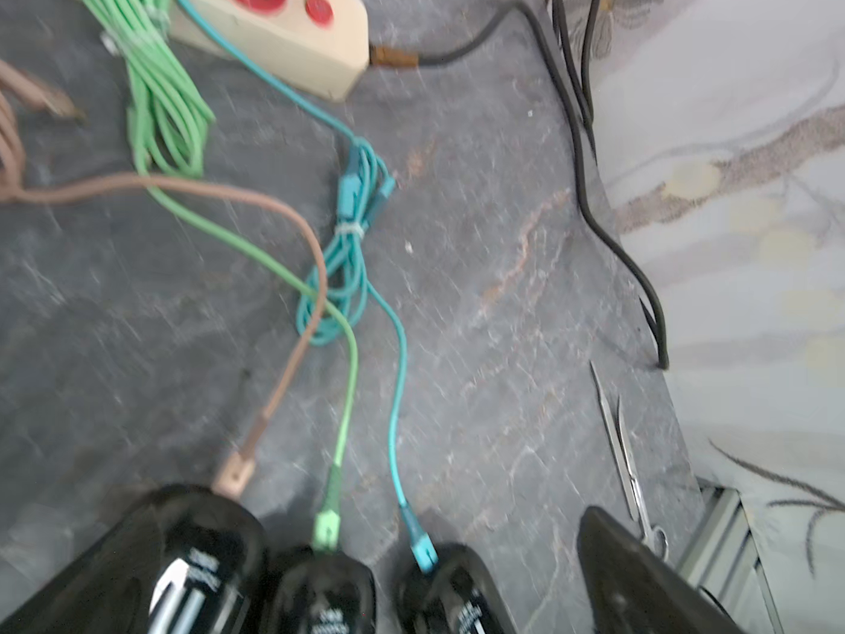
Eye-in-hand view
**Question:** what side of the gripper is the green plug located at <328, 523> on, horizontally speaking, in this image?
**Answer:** left

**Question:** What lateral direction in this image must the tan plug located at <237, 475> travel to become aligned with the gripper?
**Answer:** right

